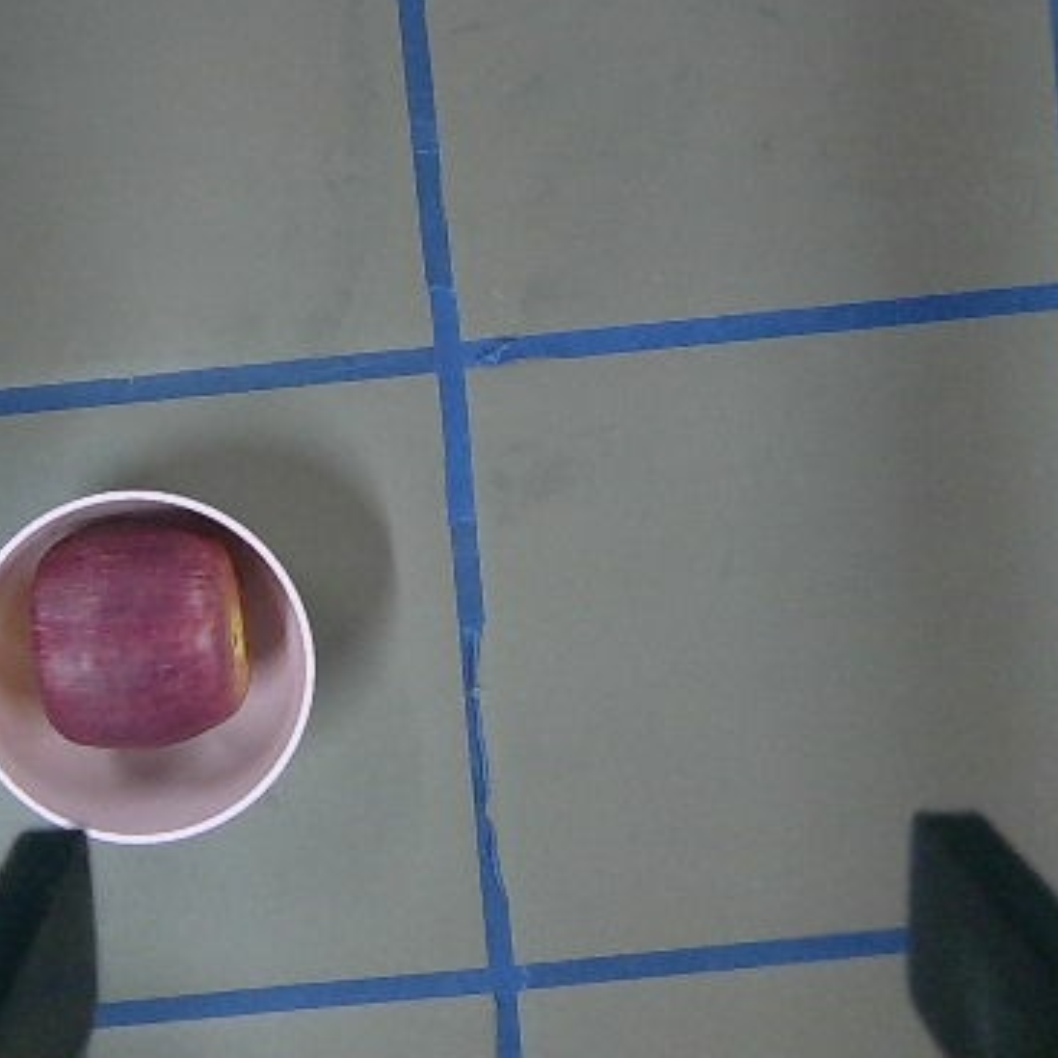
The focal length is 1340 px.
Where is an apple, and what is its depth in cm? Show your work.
Location: (140, 631)
Edge pixels: (140, 521), (140, 747)
Apparent size = 747 − 521 = 226 px
Physical size ≈ 7.7 cm
Distance = focal length × physical size / apparent size = 1340 × 7.7 / 226 = 45.7 cm
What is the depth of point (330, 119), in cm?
49.1
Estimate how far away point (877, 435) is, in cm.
49.6
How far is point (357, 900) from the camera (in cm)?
51.1
